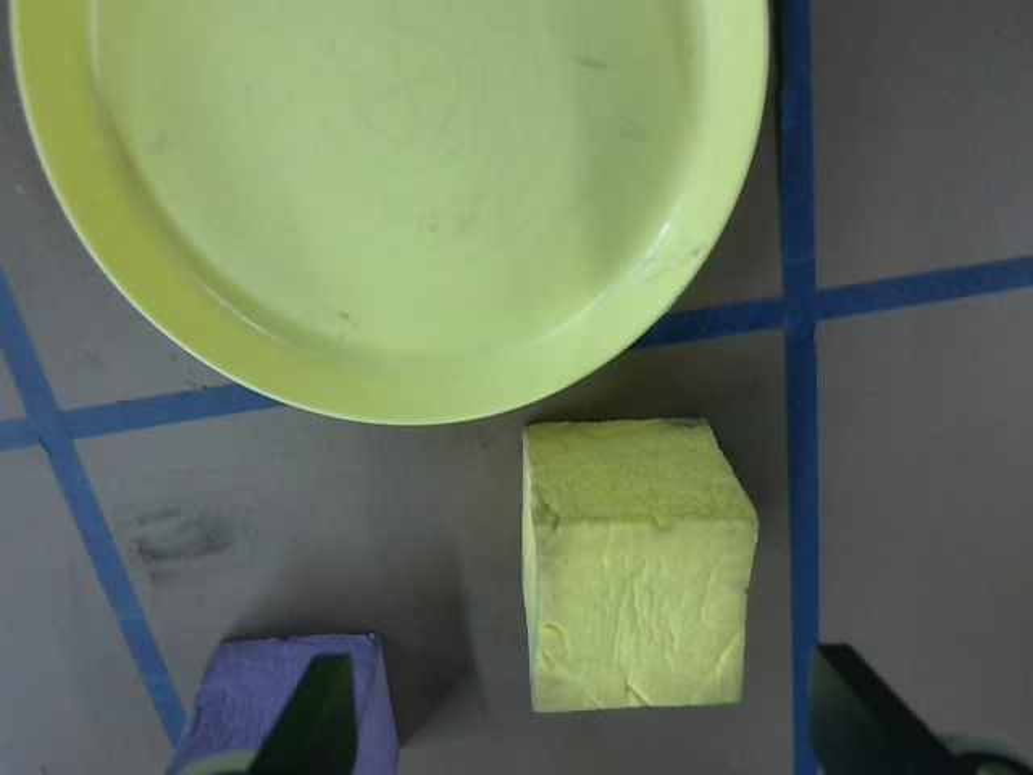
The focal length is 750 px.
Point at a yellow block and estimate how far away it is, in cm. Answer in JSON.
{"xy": [638, 565], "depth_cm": 19.0}
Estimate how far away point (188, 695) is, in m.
0.28
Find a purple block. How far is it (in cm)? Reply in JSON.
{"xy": [250, 687], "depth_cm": 24.5}
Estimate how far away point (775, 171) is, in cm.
21.4
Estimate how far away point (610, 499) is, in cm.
19.6
